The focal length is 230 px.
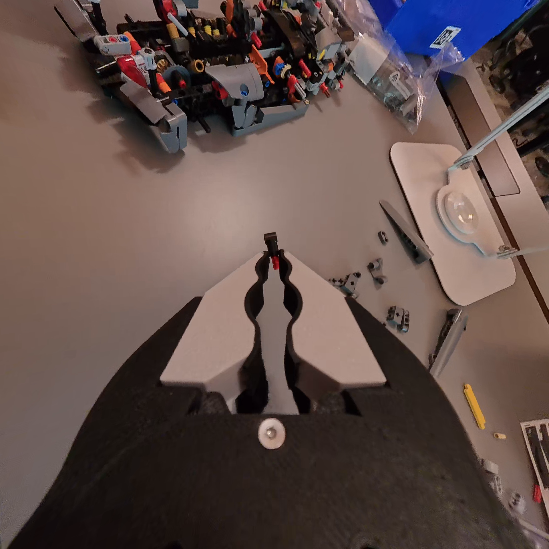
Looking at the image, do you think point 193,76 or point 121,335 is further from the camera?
point 193,76

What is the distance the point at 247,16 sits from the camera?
0.616ft

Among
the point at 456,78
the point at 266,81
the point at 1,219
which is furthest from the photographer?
the point at 456,78

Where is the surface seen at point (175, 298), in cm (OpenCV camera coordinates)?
(-7.3, 1.7, 16.8)

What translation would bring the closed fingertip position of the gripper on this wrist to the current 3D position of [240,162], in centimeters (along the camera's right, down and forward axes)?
(-3.3, -9.1, 6.6)

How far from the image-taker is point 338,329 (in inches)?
3.16

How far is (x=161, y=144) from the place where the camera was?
0.194m

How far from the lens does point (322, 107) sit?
0.917 ft

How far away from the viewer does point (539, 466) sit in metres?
0.255

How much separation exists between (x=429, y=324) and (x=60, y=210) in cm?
34.3

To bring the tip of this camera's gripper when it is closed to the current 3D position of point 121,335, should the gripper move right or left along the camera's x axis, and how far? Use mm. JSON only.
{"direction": "left", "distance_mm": 101}

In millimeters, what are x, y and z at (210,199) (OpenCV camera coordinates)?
(-55, -65, 198)

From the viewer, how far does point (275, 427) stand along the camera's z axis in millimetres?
52

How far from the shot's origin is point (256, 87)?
0.191 meters

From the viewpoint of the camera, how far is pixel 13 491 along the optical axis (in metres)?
0.117

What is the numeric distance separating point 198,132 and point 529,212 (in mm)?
557

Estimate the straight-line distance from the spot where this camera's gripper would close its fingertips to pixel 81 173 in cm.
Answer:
15.2

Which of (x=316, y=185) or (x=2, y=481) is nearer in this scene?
(x=2, y=481)

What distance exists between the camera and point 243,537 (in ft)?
0.121

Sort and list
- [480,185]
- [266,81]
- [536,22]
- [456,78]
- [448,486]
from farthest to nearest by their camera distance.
[536,22], [456,78], [480,185], [266,81], [448,486]

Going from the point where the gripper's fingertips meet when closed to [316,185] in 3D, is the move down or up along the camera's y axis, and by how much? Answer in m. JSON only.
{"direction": "up", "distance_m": 0.079}

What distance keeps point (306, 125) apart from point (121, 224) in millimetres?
221

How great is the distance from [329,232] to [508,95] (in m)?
4.010

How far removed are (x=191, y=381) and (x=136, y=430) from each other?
0.015m

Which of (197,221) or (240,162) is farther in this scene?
(240,162)

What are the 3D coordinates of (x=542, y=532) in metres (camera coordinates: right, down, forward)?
(0.266, 0.256, 0.229)

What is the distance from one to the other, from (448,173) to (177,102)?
14.03 inches
